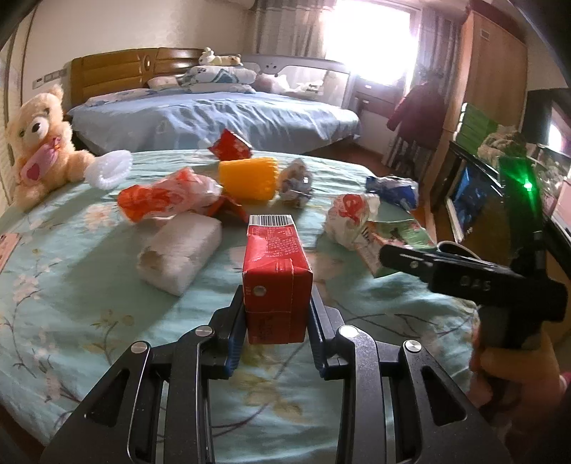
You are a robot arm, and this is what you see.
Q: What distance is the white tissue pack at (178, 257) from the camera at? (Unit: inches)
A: 6.5 in
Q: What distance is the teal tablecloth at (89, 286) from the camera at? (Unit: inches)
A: 5.8 in
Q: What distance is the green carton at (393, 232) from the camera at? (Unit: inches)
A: 7.6 in
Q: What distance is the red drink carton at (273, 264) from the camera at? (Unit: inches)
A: 3.7 in
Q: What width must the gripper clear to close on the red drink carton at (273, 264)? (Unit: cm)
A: 2.9 cm
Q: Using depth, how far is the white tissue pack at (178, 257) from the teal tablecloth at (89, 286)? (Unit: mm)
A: 103 mm
